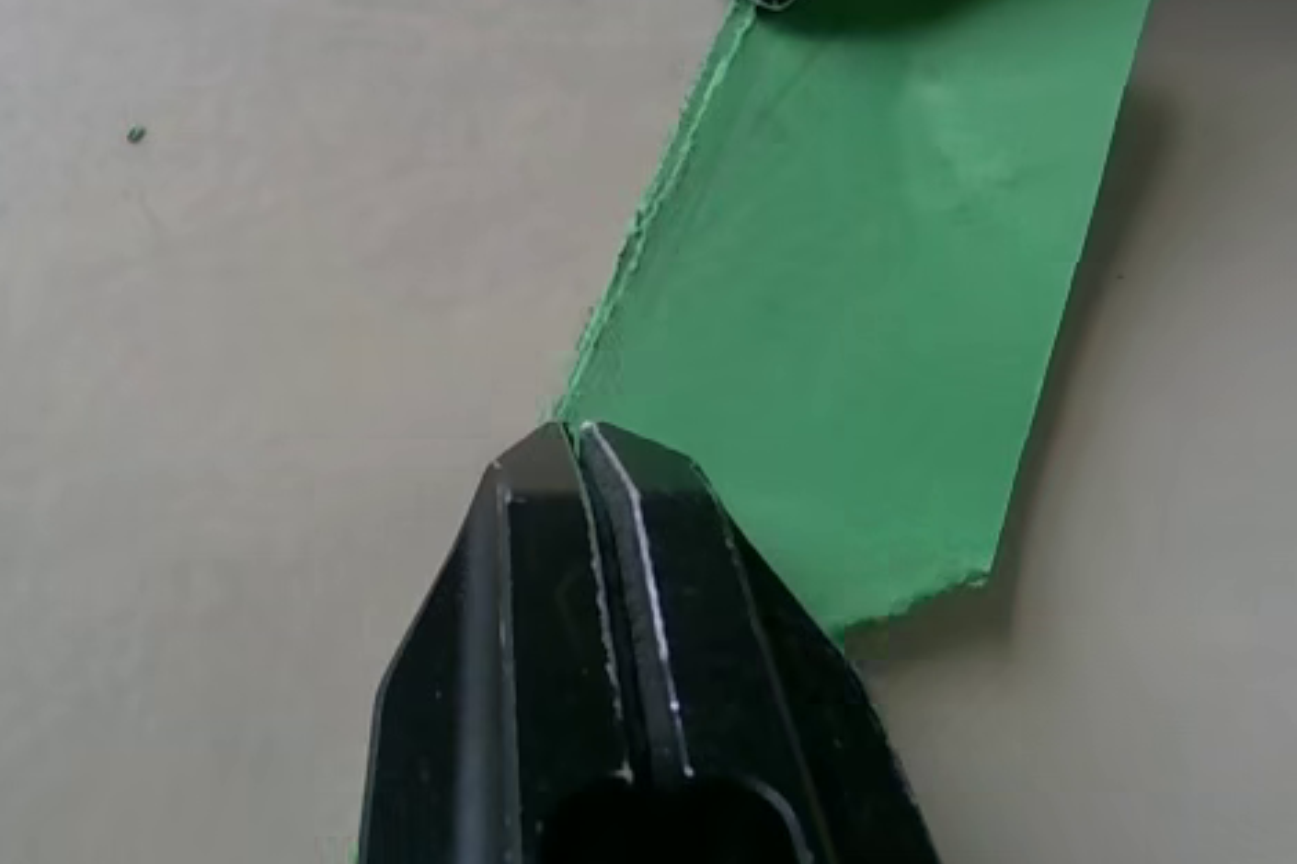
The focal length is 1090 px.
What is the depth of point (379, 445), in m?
0.107
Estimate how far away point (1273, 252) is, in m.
0.121
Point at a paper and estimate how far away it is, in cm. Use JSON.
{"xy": [826, 318], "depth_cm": 11.3}
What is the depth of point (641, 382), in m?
0.110
